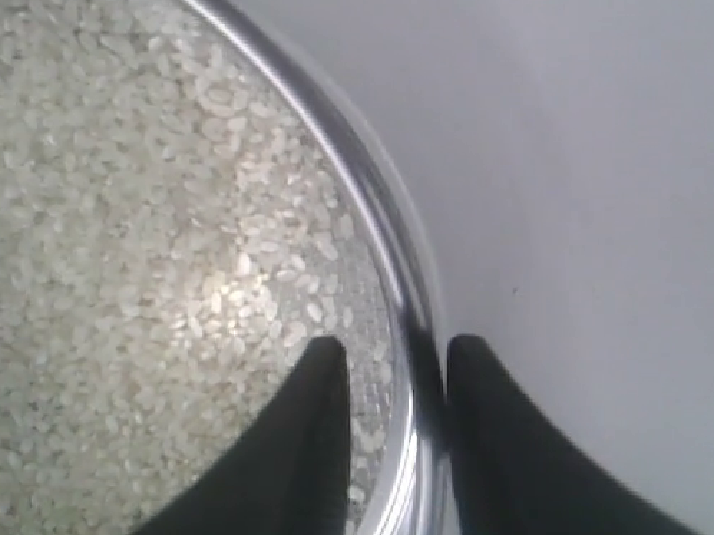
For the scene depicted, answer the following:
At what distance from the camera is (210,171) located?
166 mm

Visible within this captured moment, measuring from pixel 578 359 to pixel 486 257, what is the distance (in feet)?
0.109

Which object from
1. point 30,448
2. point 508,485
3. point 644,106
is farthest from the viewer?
point 30,448

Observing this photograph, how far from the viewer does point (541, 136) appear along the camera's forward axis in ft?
0.540

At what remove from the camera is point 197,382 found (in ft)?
0.578

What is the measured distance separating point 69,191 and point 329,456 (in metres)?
0.102

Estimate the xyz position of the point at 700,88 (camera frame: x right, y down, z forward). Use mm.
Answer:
(78, -41, 158)

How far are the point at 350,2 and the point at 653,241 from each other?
0.091 meters

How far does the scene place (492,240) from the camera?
6.69 inches

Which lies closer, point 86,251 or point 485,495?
point 485,495

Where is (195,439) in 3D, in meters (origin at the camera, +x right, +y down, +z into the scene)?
(-0.040, 0.042, 0.179)

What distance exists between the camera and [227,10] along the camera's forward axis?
0.549ft

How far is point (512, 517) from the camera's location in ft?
0.251

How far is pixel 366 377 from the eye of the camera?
163 mm

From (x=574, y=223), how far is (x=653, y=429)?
5.3 cm

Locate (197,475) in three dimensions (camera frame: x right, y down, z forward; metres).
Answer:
(-0.040, 0.052, 0.180)

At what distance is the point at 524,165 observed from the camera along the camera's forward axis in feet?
0.546

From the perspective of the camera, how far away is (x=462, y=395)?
0.345ft

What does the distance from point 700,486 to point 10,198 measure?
0.181m

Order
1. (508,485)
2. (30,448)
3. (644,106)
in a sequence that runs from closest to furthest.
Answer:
(508,485) → (644,106) → (30,448)

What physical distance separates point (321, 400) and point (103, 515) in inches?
4.34

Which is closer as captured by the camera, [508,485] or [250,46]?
[508,485]

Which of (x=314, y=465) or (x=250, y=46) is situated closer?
(x=314, y=465)
